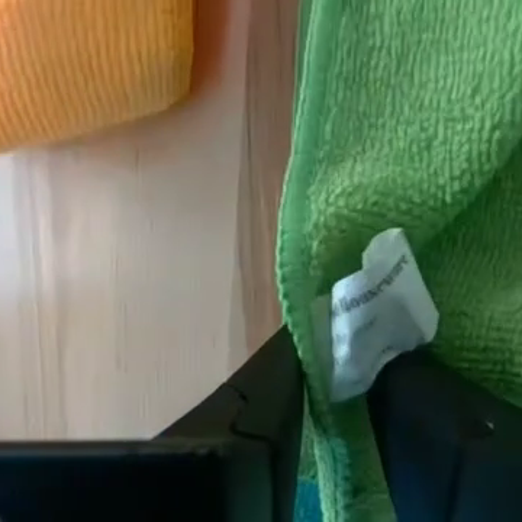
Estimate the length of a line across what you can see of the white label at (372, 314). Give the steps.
True size ≈ 2.0 cm
Edge pixels: (331, 314), (438, 314)
Size in pixels = 438 − 331 = 107 px
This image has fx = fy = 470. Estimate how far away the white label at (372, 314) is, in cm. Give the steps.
Distance = focal length × true size / size in pixels = 470 × 2.0 / 107 = 8.8 cm
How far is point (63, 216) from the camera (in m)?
0.152
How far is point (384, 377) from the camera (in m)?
0.085
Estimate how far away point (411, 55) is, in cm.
8.9
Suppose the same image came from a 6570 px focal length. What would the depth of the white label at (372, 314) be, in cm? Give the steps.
Distance = focal length × true size / size in pixels = 6570 × 2.0 / 107 = 122.8 cm
